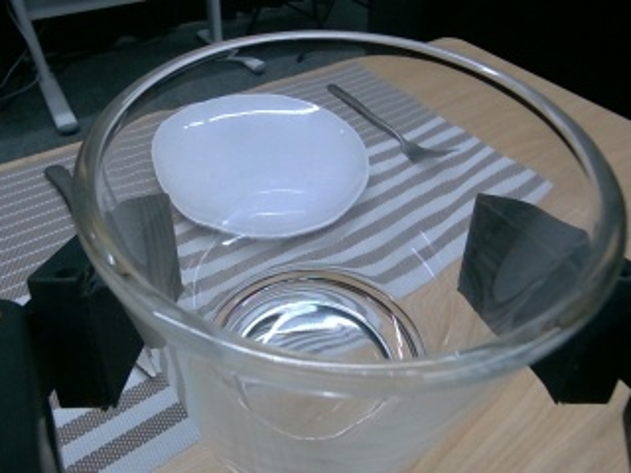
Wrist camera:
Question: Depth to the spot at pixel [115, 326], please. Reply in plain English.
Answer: 0.3 ft from the camera.

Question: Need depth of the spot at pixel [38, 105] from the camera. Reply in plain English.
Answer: The depth is 5.9 ft.

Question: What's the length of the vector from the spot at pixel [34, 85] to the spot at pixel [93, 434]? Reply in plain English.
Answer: Just about 7.1 ft.

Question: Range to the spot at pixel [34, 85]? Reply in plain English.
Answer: The depth is 6.2 ft.

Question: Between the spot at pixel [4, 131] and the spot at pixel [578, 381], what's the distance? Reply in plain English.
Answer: Roughly 7.0 ft in a straight line.

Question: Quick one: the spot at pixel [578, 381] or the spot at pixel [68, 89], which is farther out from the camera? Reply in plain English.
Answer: I think the spot at pixel [68, 89].

